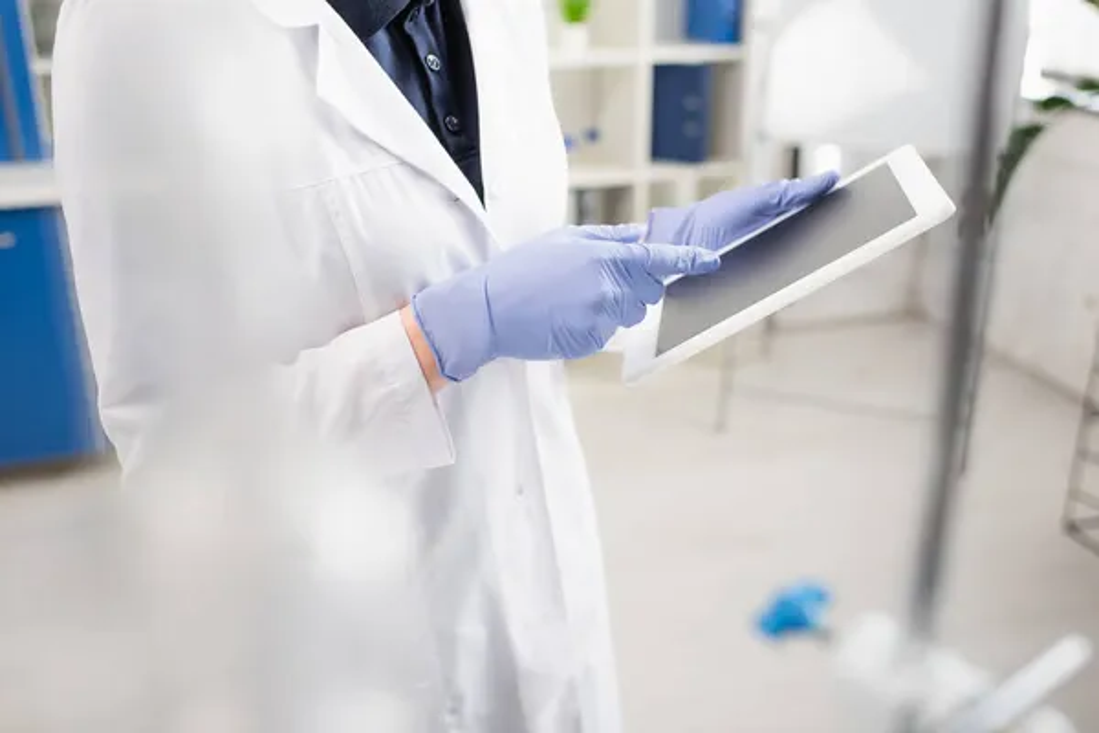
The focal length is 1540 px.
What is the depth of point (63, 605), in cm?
72.3
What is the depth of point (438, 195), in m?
1.00
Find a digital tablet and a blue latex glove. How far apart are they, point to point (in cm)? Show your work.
Digital tablet: at (792, 261), depth ~ 98.4 cm
Blue latex glove: at (552, 295), depth ~ 96.5 cm
Offset in the image plane ~ 15.5 cm
Depth offset = 98.4 - 96.5 = 1.9 cm
Straight-line distance = sqrt(offset in the image plane**2 + depth offset**2) = sqrt(15.5**2 + 1.9**2) = 15.6 cm
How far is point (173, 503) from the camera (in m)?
0.70
